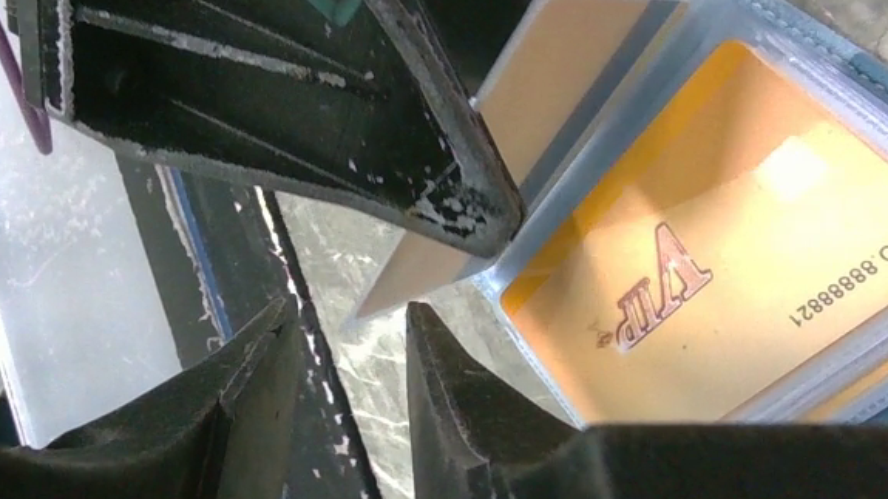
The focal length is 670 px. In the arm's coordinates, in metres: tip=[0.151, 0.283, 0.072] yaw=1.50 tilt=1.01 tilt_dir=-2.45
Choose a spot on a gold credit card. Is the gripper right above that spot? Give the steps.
Gold credit card: pixel (751, 234)
Where the gripper would land: (490, 275)
Error right in the image ≈ 0.065 m
Error up in the image ≈ 0.022 m
Image right, in the arm's axes = (cos(yaw), sin(yaw)) = (cos(1.50), sin(1.50)) = (0.071, 0.997)
Image up, in the arm's axes = (-sin(yaw), cos(yaw)) = (-0.997, 0.071)
Move = error right * image right + error up * image up = 0.065 * (0.071, 0.997) + 0.022 * (-0.997, 0.071) = (-0.017, 0.066) m
Target = tip + move = (0.151, 0.283) + (-0.017, 0.066) = (0.134, 0.349) m
Distance to move = sqrt((-0.017)^2 + 0.066^2) = 0.068 m
Lined up (within 0.02 m)? 0.068 >= 0.02, so no
